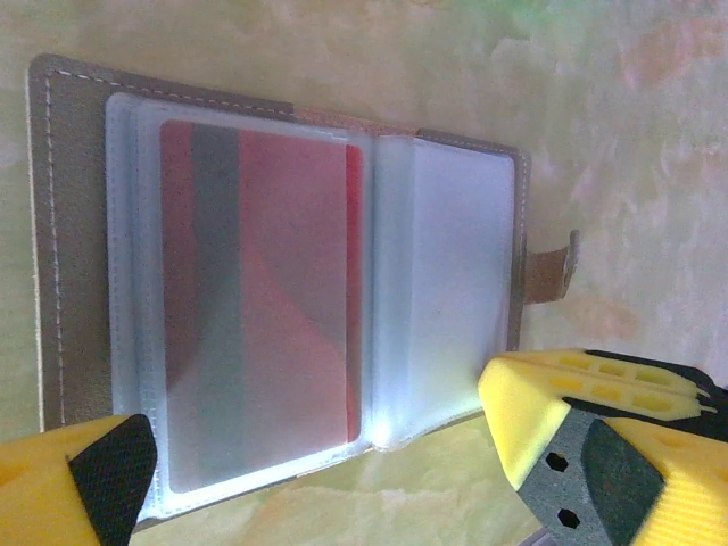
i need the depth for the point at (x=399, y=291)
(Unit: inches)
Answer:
5.5 in
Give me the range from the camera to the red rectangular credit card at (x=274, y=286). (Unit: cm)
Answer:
11.4 cm
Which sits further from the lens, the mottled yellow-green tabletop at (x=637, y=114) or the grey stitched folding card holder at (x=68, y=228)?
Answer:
The mottled yellow-green tabletop
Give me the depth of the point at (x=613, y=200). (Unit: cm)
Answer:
22.7 cm
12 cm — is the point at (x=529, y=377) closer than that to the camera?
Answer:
No
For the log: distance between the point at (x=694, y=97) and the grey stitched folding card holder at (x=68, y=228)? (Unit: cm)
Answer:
34.1 cm
